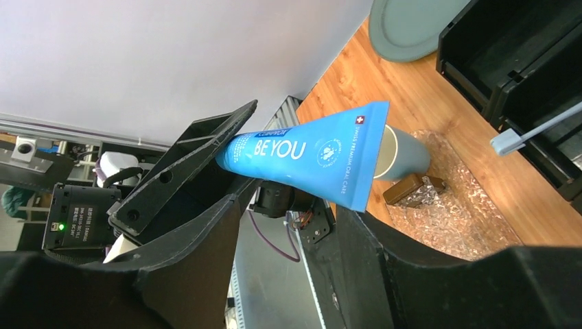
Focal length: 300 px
- What's the fingertip-to-target distance if the target is the black organizer at 510,58?
A. 618 mm
B. 922 mm
C. 415 mm
D. 278 mm
- C. 415 mm
- From the wrist camera, does the blue toothpaste tube at 316,155 show up left or right of the gripper?
A. left
B. right
- B. right
- How much more must the gripper move forward for its fingers to be level with the blue toothpaste tube at 316,155? I need it in mm.
- 6 mm.
